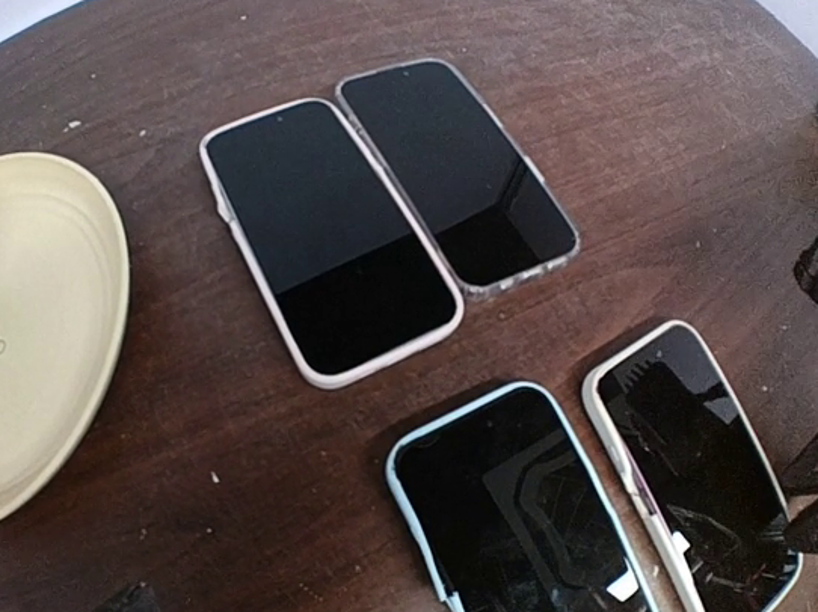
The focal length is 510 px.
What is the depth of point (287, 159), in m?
0.235
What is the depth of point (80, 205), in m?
0.219
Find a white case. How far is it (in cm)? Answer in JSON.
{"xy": [325, 382], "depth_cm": 20.1}
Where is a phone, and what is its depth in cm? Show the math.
Location: (355, 285)
Opposite edges: (253, 273), (401, 198)
Size in pixels = sqrt((401 - 253)**2 + (273 - 198)**2) = 166 px
Actual size ~ 7.6 cm
Depth = focal length * actual size / size in pixels = 510 * 7.6 / 166 = 23.3 cm
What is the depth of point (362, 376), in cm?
20.7
